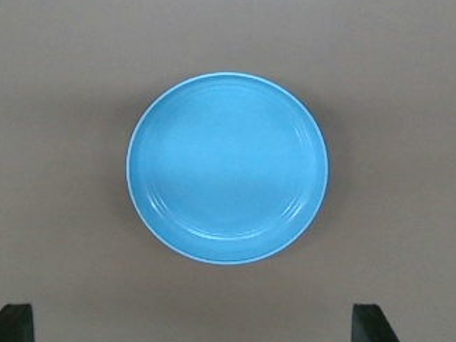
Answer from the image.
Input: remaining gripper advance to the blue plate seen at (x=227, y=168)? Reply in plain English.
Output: 38.6 centimetres along the approach axis.
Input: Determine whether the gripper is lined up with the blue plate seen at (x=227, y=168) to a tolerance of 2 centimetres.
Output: no
